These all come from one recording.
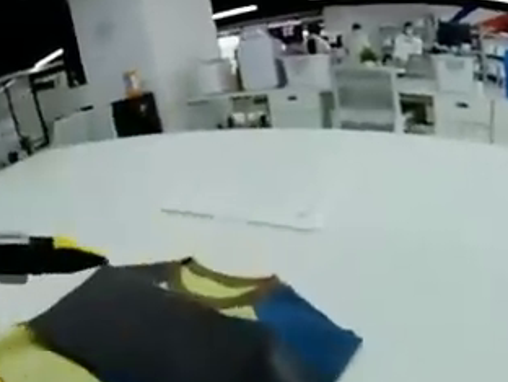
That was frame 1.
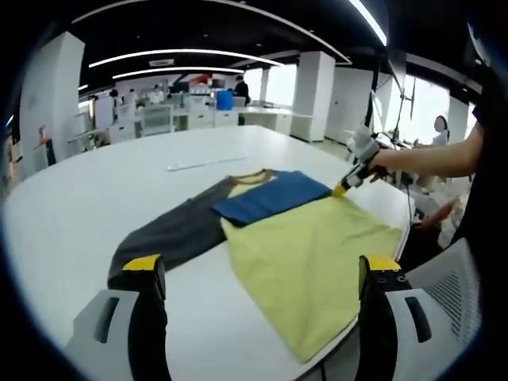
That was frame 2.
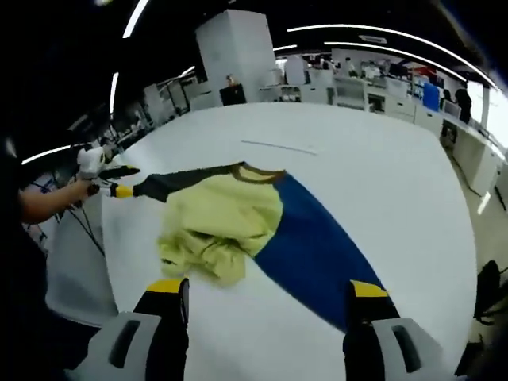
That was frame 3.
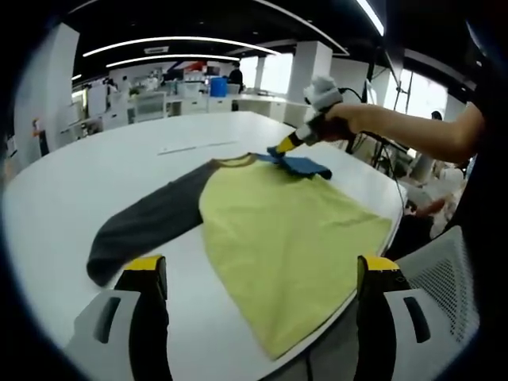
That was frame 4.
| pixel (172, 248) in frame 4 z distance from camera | 8.4 inches |
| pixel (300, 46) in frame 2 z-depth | 130.2 inches |
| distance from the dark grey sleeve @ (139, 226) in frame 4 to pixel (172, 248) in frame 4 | 3.0 inches |
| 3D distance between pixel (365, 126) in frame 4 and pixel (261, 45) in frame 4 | 251.9 inches |
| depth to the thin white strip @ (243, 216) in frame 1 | 20.9 inches |
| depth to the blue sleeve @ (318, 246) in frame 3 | 9.0 inches |
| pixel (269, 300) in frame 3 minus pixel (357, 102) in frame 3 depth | -54.7 inches |
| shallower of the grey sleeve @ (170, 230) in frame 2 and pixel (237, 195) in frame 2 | The grey sleeve @ (170, 230) in frame 2 |
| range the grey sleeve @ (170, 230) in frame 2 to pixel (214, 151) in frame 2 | 17.8 inches |
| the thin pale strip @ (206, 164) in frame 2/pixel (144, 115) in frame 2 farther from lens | Pixel (144, 115) in frame 2 |
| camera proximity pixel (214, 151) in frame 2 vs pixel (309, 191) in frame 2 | Pixel (309, 191) in frame 2 |
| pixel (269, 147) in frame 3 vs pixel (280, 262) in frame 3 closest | Pixel (280, 262) in frame 3 |
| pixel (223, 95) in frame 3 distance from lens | 90.4 inches |
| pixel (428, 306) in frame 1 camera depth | 11.6 inches |
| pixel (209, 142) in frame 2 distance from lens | 30.2 inches |
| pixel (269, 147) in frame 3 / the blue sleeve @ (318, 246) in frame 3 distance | 14.0 inches |
